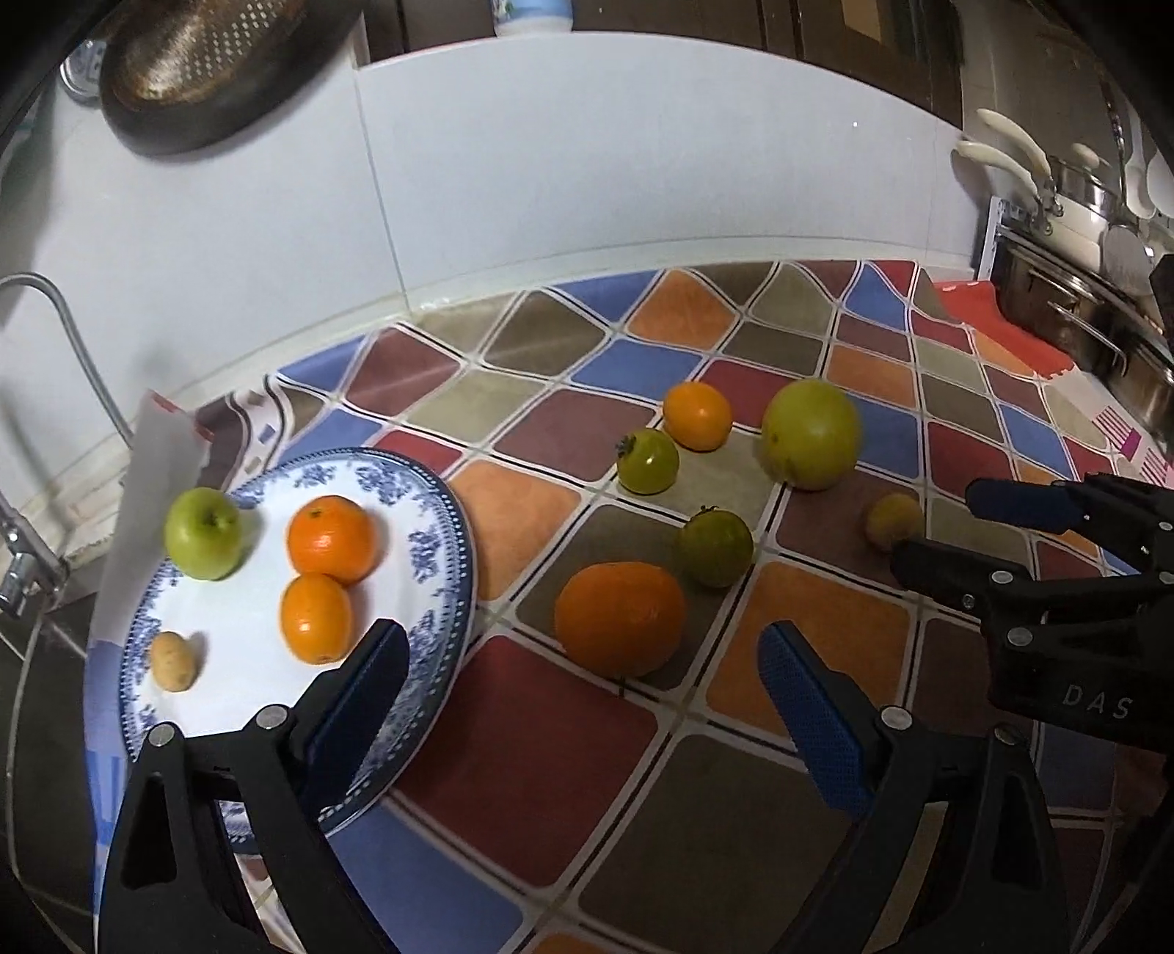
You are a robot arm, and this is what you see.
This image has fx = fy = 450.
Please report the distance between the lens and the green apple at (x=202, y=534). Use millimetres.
approximately 166 millimetres

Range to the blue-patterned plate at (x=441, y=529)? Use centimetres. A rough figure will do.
approximately 18 centimetres

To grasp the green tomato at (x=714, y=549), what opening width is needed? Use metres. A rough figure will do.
approximately 0.03 metres

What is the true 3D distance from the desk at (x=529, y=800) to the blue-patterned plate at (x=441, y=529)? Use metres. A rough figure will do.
approximately 0.11 metres

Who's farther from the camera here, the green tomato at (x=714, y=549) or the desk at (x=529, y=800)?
the green tomato

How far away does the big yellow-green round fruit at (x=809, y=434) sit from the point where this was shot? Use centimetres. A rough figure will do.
approximately 17 centimetres

